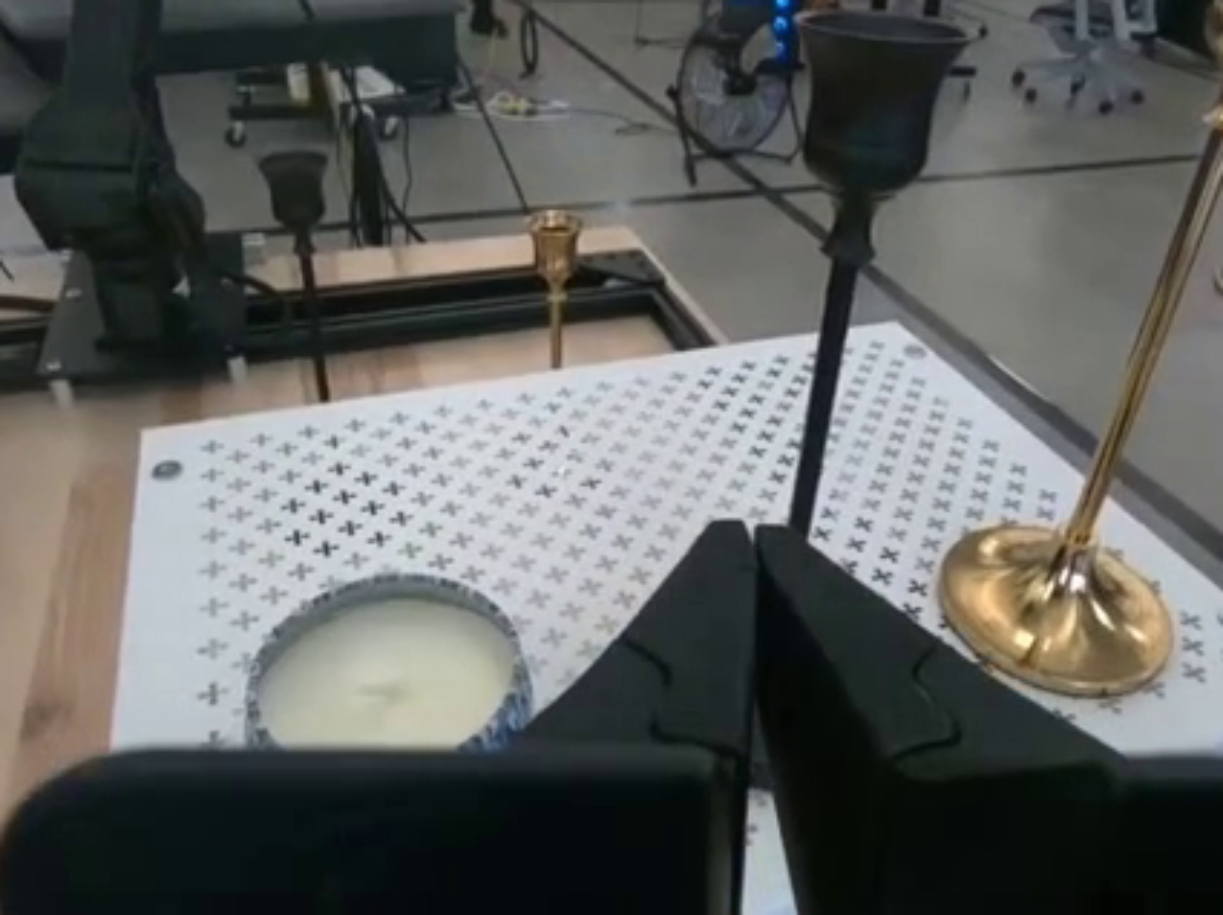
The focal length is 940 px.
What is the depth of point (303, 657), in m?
0.211
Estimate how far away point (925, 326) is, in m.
2.501
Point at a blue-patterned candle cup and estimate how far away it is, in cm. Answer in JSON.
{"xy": [389, 668], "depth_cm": 20.8}
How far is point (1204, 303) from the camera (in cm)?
277.0
